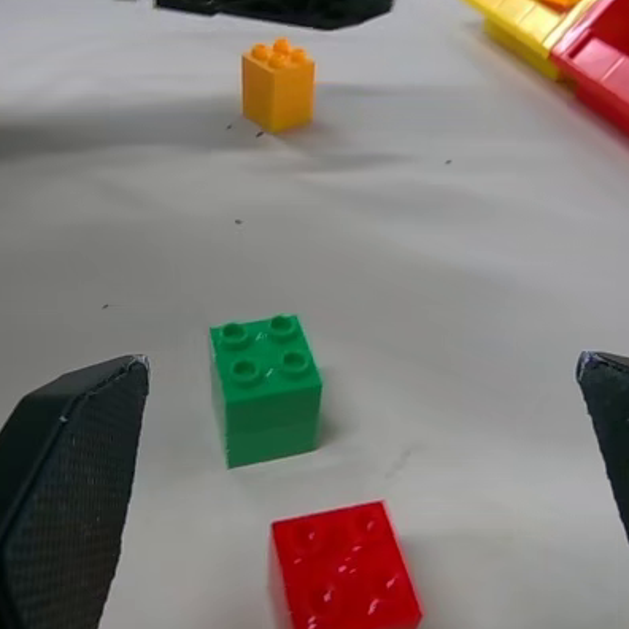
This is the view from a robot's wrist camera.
The breadth of the yellow-orange cube @ (x=278, y=75) is about 40mm.
Out of the red cube @ (x=342, y=593) and the yellow-orange cube @ (x=278, y=75), the one further from the camera is the yellow-orange cube.
